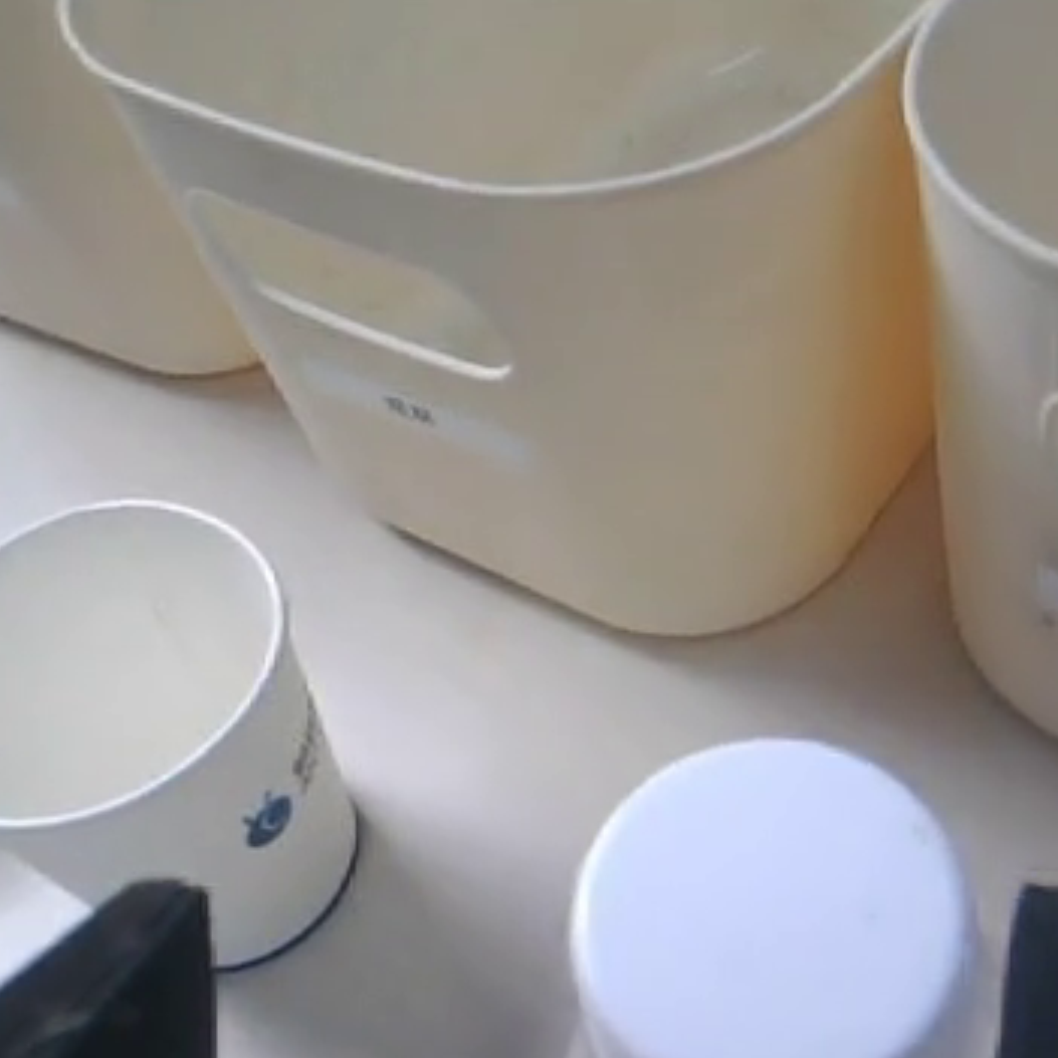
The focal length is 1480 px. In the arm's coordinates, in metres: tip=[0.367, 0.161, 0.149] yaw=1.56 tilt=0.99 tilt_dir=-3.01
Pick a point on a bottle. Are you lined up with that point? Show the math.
Bottle: pixel (779, 960)
Going straight down, the gripper lands at: (653, 1056)
Gap right in the picture ≈ 0.012 m
Gap up in the picture ≈ 0.008 m
Picture right, in the arm's axes = (cos(yaw), sin(yaw)) = (cos(1.56), sin(1.56)) = (0.011, 1.000)
Picture up, in the arm's axes = (-sin(yaw), cos(yaw)) = (-1.000, 0.011)
Move = gap right × picture right + gap up × picture up = 0.012 × (0.011, 1.000) + 0.008 × (-1.000, 0.011) = (-0.008, 0.012) m
Target = tip + move = (0.367, 0.161) + (-0.008, 0.012) = (0.359, 0.173) m
Length of the move = √((-0.008)² + 0.012²) = 0.014 m
Lined up (within 0.02 m)? 0.014 < 0.02, so yes
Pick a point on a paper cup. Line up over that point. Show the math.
Paper cup: pixel (119, 715)
Going straight down, the gripper lands at: (653, 1056)
Gap right in the picture ≈ -0.139 m
Gap up in the picture ≈ 0.124 m
Picture right, in the arm's axes = (cos(yaw), sin(yaw)) = (cos(1.56), sin(1.56)) = (0.011, 1.000)
Picture up, in the arm's axes = (-sin(yaw), cos(yaw)) = (-1.000, 0.011)
Move = gap right × picture right + gap up × picture up = -0.139 × (0.011, 1.000) + 0.124 × (-1.000, 0.011) = (-0.126, -0.138) m
Target = tip + move = (0.367, 0.161) + (-0.126, -0.138) = (0.241, 0.023) m
Length of the move = √((-0.126)² + (-0.138)²) = 0.187 m
Lined up before moving (within 0.02 m)? 0.187 ≥ 0.02, so no
